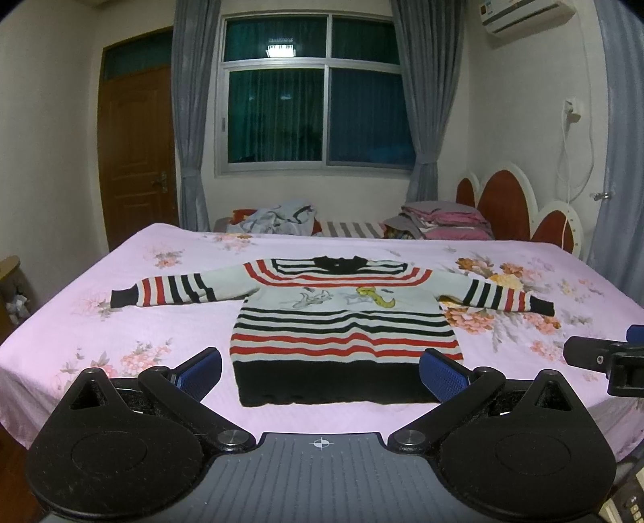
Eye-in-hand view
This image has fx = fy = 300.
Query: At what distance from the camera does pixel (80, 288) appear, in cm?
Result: 61.9 cm.
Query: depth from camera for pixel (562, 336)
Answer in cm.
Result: 53.5 cm.
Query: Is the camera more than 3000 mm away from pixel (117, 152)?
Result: No.
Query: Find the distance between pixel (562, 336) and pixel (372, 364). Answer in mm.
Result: 489 mm.
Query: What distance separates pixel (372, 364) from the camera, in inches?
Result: 19.0 in.
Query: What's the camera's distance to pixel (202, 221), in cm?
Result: 228.7 cm.
